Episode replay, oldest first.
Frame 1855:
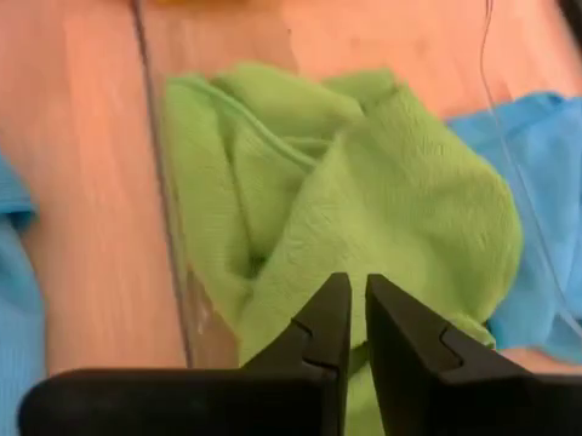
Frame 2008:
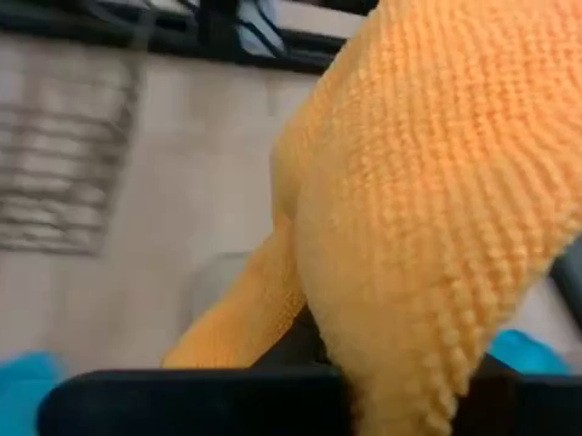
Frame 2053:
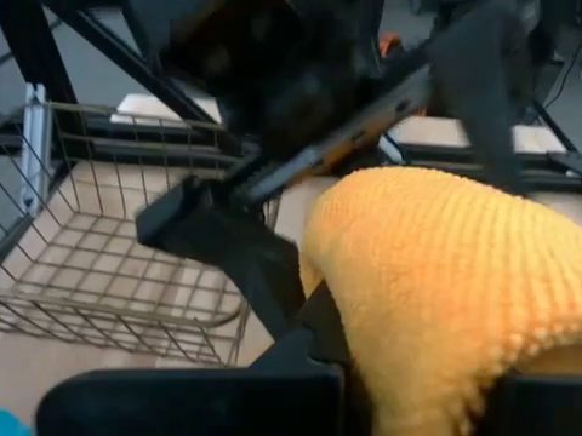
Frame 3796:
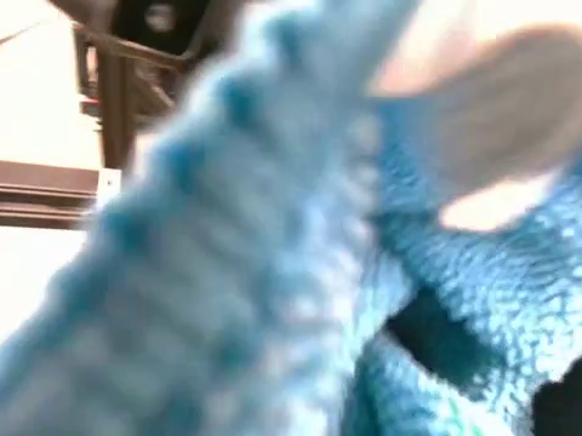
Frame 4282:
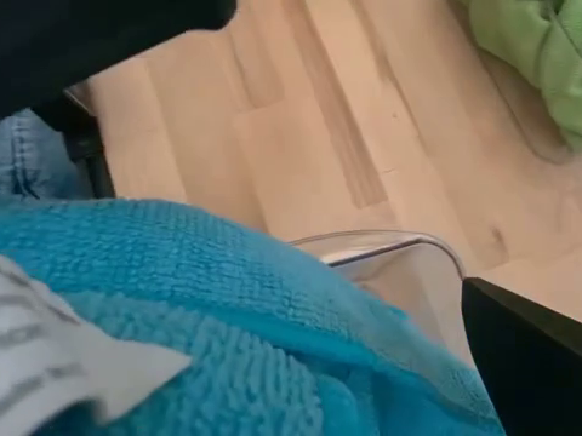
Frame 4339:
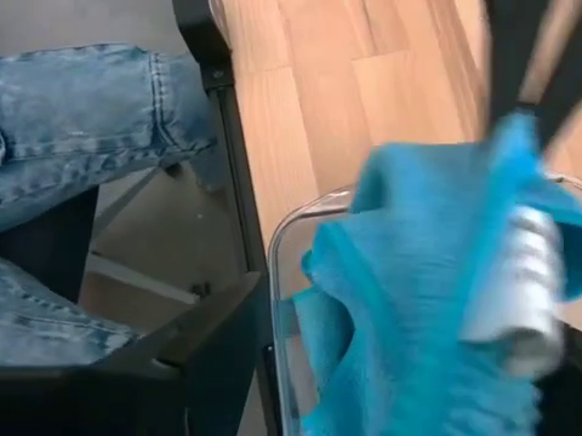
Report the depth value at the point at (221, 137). 30 centimetres, roughly.
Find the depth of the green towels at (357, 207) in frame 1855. I'd say 17 centimetres.
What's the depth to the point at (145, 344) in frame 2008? I'd estimate 30 centimetres.
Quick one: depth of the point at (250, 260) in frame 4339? 28 centimetres or so.
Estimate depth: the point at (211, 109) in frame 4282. 30 centimetres, roughly.
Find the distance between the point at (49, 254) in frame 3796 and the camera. 53 centimetres or so.
